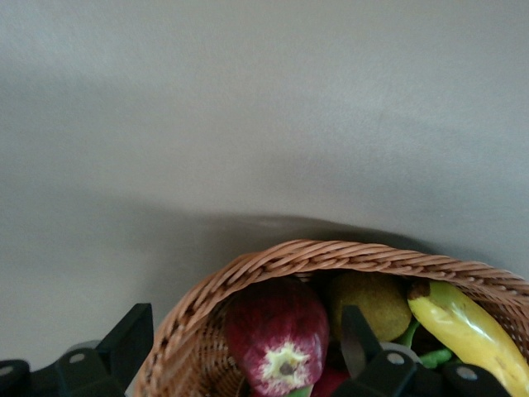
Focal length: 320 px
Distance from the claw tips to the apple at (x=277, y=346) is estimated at 34 mm.
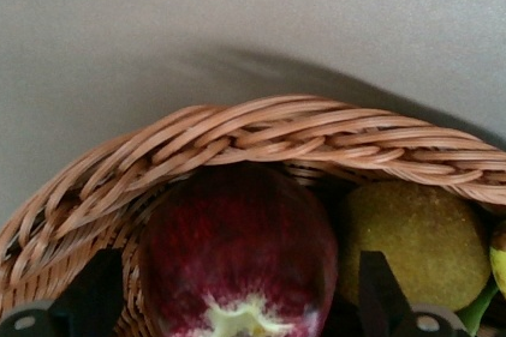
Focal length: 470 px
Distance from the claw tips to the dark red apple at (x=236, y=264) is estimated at 34 mm.
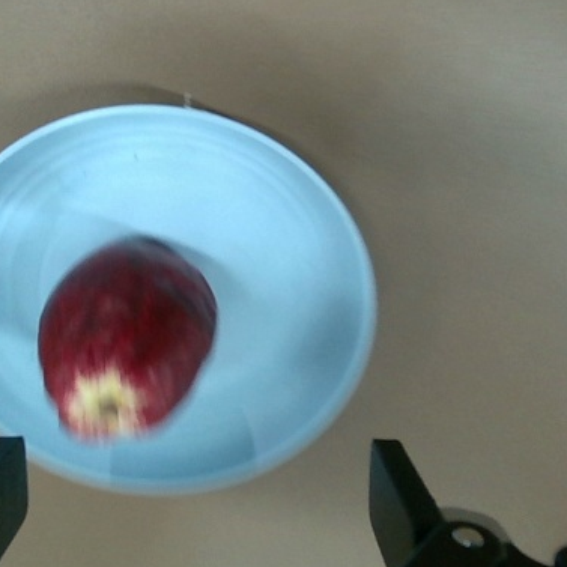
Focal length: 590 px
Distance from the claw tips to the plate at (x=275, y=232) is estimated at 134 mm.
